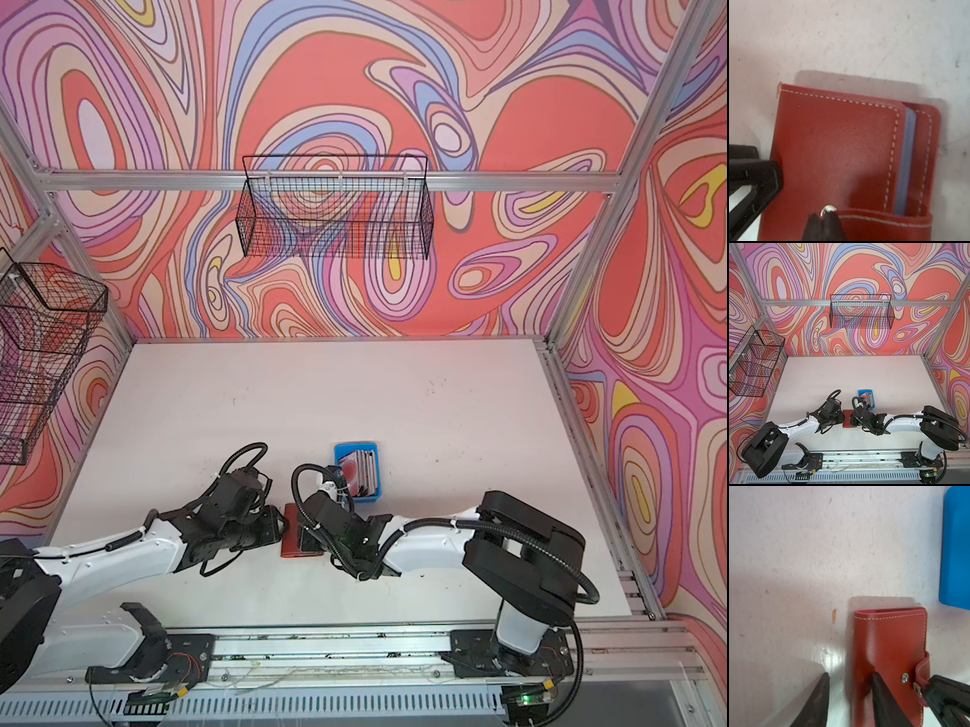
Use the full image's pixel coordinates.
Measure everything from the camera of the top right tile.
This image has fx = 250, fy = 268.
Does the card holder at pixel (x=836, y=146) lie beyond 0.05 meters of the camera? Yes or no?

yes

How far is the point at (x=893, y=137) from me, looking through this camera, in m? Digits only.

0.10

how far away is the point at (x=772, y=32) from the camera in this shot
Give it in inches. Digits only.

6

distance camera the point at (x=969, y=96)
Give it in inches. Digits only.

4

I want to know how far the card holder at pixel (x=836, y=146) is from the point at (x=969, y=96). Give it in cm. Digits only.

6

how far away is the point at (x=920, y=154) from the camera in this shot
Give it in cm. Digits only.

11

